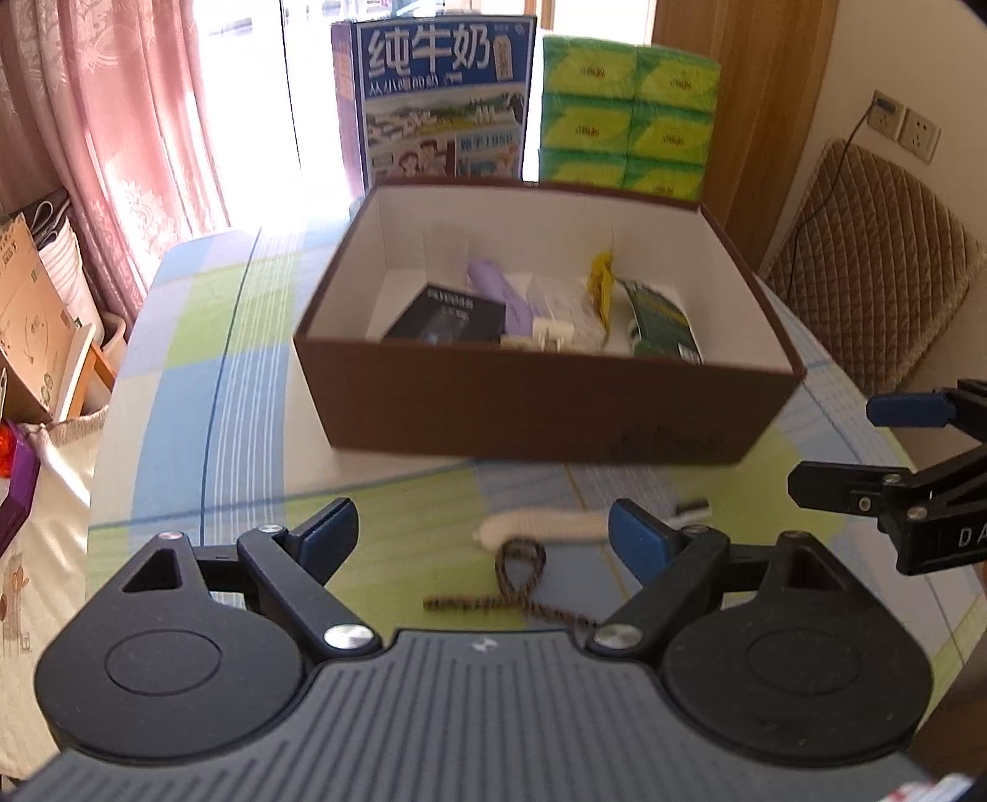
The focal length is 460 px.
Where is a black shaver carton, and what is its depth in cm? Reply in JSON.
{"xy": [445, 315], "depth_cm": 38.0}
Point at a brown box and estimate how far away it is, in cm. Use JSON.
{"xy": [543, 401], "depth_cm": 28.1}
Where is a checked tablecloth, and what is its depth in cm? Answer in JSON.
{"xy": [204, 383], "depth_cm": 37.6}
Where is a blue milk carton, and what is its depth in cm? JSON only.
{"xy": [438, 99], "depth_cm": 42.5}
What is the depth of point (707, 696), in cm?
4.5
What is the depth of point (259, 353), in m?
0.403
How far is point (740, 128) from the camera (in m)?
0.665
